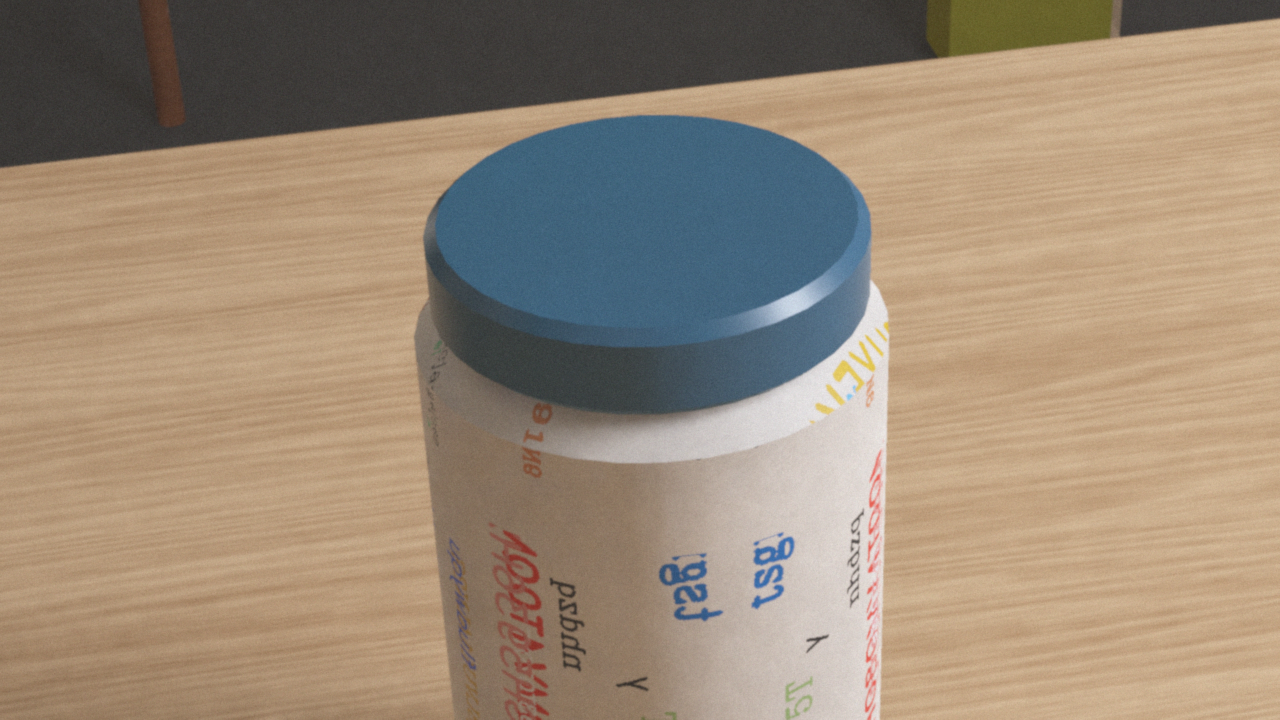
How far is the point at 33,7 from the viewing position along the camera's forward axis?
2.71m

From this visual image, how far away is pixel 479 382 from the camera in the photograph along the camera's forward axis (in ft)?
1.17

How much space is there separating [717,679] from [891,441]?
0.643 ft

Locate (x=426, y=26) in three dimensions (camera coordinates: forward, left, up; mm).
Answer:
(2633, 236, 368)

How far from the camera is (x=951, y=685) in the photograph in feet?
1.59

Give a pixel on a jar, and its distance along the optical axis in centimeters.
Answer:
(656, 427), 34.5 centimeters

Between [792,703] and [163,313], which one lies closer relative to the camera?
[792,703]

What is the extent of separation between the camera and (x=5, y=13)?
2.70 metres

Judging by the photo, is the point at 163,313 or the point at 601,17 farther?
the point at 601,17

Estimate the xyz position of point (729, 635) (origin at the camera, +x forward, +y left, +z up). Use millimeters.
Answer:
(363, -14, -42)

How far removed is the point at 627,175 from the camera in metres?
0.37

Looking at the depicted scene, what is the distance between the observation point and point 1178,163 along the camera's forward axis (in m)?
0.66

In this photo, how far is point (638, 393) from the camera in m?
0.34

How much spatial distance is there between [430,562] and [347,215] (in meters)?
0.16

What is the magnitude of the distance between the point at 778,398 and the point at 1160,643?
6.92 inches

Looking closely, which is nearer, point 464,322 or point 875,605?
point 464,322

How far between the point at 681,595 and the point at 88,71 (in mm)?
2319

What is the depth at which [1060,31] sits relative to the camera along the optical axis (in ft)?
8.14
